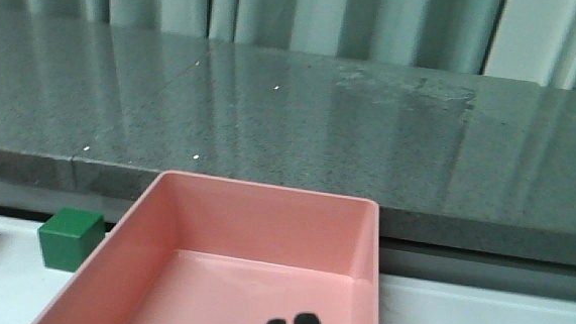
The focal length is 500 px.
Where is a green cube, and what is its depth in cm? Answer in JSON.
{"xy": [73, 232], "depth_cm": 52.6}
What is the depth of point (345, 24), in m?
1.085
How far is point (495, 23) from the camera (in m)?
1.044
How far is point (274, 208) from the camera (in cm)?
54.4
